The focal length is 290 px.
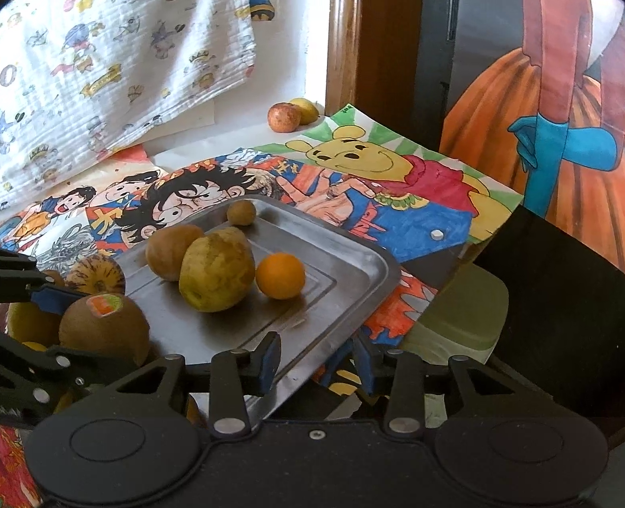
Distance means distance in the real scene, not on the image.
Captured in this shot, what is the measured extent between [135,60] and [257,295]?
1.368 ft

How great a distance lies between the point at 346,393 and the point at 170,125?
1.675 ft

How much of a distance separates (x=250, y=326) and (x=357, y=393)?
83mm

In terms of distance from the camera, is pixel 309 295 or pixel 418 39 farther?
pixel 418 39

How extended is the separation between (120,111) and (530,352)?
108.1 cm

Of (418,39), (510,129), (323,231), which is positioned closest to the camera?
(323,231)

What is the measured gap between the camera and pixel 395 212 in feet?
0.86

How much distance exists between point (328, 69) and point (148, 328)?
572mm

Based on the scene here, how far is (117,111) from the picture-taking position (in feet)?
1.17

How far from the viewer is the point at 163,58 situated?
1.205 ft

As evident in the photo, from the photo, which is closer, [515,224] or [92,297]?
[92,297]

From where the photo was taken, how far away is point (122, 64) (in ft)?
1.03

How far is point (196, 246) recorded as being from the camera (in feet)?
0.60

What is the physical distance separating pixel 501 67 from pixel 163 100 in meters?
0.65

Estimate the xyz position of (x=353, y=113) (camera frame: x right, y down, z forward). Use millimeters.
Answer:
(79, -275, 537)

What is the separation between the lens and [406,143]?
483 mm

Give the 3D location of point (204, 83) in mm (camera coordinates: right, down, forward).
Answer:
(-186, -295, 429)

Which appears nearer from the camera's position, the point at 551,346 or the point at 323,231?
the point at 323,231

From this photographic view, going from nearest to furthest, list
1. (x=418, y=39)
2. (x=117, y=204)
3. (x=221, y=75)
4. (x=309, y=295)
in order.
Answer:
(x=309, y=295)
(x=117, y=204)
(x=221, y=75)
(x=418, y=39)

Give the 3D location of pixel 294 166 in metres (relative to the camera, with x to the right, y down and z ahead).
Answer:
(-0.022, -0.110, 0.363)

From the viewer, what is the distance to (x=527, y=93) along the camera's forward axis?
1.395 feet

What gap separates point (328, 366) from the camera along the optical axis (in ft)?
0.56

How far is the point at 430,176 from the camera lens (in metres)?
0.40
